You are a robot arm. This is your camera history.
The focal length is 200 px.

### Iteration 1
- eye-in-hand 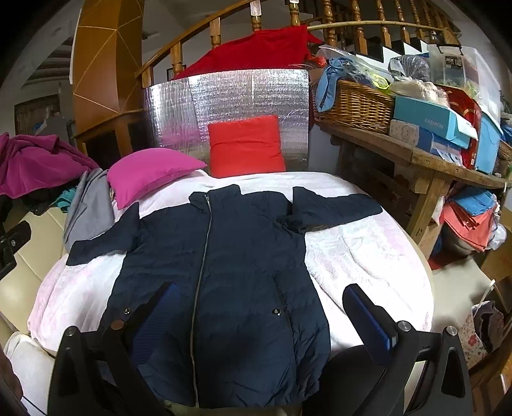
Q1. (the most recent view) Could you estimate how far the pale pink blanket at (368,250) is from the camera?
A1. 437mm

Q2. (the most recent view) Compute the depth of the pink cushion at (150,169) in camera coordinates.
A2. 652mm


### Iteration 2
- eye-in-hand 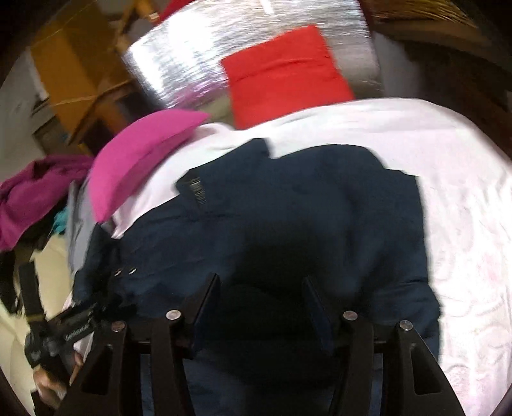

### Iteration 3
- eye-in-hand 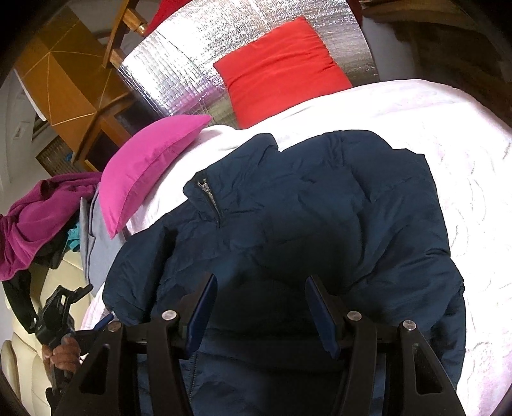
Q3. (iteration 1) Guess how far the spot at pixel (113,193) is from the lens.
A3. 675mm

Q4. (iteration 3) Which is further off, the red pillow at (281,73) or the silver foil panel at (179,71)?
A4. the silver foil panel


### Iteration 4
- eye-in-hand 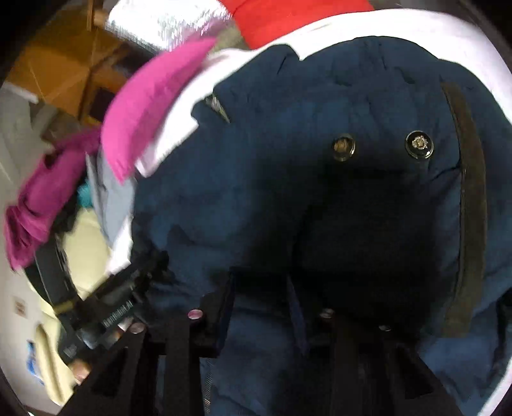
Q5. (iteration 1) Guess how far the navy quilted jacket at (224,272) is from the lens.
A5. 390mm

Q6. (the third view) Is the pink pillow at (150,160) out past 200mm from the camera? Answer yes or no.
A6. yes

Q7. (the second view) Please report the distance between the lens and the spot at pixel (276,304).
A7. 153mm

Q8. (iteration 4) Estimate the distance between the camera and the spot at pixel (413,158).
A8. 85mm

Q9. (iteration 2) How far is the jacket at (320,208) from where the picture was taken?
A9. 191mm

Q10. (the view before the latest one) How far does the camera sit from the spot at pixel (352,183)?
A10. 174mm

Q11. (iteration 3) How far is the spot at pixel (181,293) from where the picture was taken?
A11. 225mm

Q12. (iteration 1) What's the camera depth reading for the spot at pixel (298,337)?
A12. 260mm

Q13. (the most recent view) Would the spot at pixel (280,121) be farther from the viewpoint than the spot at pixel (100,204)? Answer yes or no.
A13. no

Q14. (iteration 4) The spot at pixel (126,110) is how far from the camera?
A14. 330mm

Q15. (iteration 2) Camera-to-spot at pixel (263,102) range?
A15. 536mm

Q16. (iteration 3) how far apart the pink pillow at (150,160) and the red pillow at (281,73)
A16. 474mm

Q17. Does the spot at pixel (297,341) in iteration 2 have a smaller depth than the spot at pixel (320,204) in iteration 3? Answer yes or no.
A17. yes

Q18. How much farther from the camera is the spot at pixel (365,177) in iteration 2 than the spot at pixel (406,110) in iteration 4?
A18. 91mm

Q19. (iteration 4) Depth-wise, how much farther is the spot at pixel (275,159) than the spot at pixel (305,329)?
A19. 81mm

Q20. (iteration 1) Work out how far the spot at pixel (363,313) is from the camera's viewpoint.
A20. 82mm

